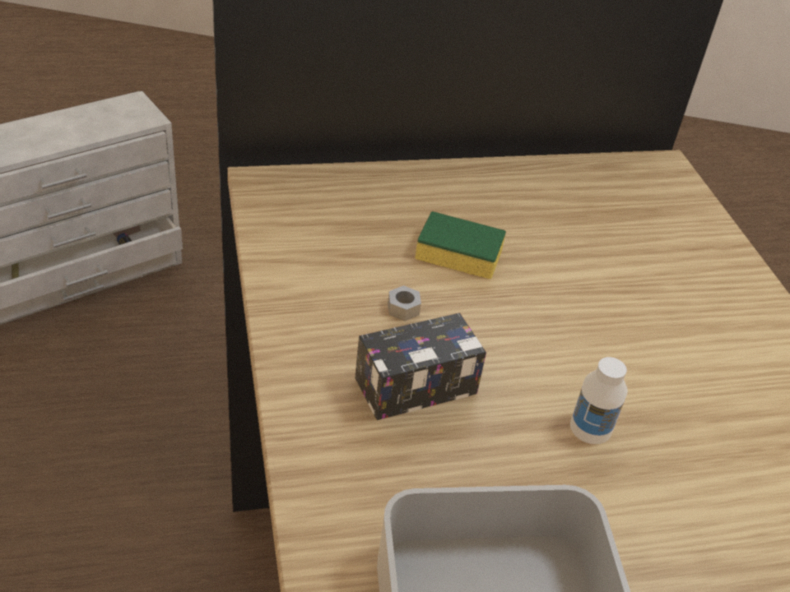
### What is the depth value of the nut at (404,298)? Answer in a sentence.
That's 118.0 cm.

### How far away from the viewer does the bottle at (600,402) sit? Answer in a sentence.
I'd say 99.6 cm.

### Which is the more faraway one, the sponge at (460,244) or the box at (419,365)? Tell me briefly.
The sponge, I'd say.

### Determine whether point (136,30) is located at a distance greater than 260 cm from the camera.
yes

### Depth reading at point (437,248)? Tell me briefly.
Close to 122.8 cm.

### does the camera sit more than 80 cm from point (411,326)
yes

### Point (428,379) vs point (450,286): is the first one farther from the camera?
no

